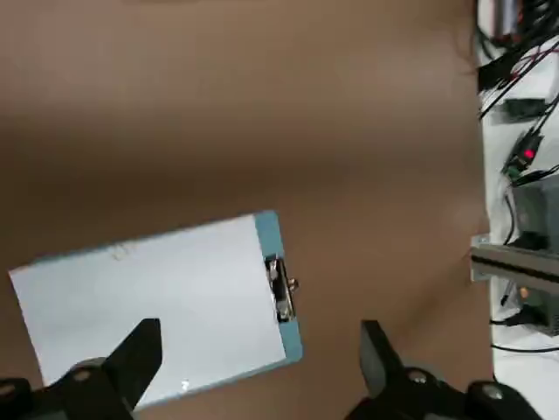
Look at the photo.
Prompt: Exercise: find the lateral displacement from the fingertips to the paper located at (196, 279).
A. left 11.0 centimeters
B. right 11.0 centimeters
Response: A

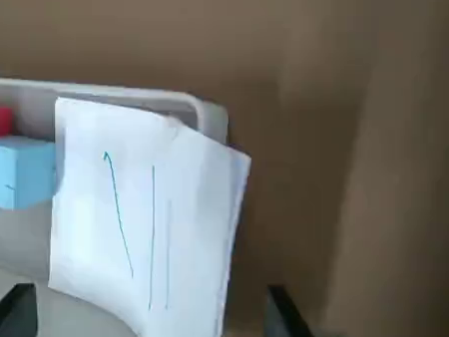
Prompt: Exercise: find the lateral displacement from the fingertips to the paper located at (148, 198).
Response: left 2.0 centimeters

